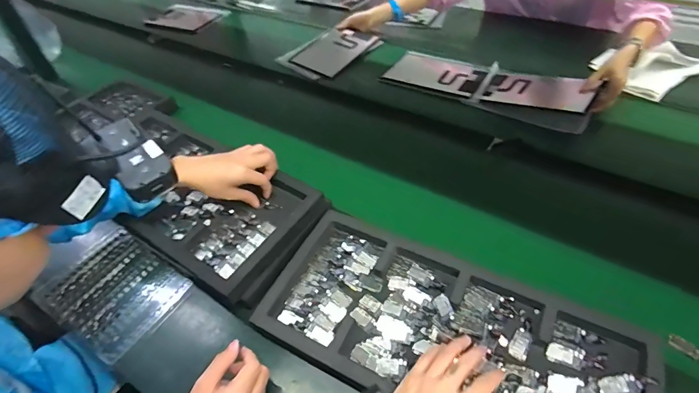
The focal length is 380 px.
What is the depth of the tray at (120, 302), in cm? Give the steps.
Edges: (54, 246), (155, 329)
Actual size: about 21.4 cm
Size in the image = sqrt((155 - 54)^2 + (329 - 246)^2) = 131 px
Depth = focal length * actual size / size in the image = 380 * 21.4 / 131 = 62.1 cm
